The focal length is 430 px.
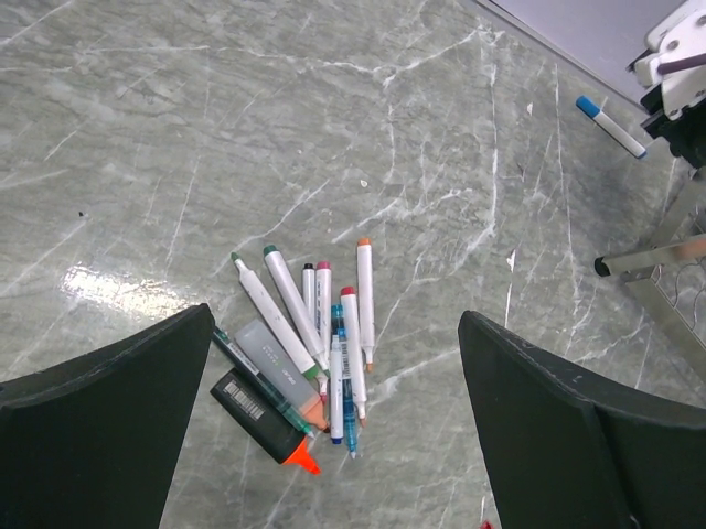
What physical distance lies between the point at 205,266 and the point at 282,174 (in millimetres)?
102

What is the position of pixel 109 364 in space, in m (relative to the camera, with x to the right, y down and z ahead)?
(-0.052, 0.021, 0.092)

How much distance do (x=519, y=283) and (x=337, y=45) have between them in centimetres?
30.0

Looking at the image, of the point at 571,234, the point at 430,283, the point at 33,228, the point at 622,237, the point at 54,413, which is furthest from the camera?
the point at 622,237

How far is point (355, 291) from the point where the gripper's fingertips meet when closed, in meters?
0.222

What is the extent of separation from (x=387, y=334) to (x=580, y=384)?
293mm

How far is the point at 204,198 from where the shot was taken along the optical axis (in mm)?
337

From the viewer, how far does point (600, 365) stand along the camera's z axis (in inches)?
18.36

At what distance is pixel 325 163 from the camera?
38.6 centimetres

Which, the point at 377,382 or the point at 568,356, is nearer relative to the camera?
the point at 377,382

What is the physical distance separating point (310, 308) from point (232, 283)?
63mm

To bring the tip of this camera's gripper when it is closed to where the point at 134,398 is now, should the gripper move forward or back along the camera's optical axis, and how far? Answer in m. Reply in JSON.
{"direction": "back", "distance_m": 0.051}

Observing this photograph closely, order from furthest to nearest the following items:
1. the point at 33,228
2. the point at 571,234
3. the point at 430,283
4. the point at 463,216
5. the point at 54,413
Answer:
the point at 571,234 > the point at 463,216 > the point at 430,283 > the point at 33,228 > the point at 54,413

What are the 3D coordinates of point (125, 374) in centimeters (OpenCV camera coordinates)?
(-5.0, 2.3, 9.4)

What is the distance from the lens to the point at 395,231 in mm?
399

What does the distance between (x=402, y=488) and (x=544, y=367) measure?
302 millimetres

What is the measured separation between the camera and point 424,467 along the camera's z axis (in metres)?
0.362

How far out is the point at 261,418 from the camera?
1.003 ft

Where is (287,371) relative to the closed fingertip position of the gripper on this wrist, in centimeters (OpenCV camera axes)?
(-4.2, 6.0, 17.1)

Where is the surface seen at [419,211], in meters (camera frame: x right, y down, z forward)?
(0.065, -0.054, 0.415)

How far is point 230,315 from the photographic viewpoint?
327mm

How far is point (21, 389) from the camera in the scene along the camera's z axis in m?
0.077

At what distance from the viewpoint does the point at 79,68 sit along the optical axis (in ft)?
1.052

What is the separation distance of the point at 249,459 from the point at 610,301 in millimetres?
426

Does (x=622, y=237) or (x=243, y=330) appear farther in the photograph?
(x=622, y=237)

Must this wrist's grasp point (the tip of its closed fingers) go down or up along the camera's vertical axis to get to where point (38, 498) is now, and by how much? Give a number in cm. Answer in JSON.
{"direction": "down", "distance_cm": 2.1}

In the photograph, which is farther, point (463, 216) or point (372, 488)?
point (463, 216)
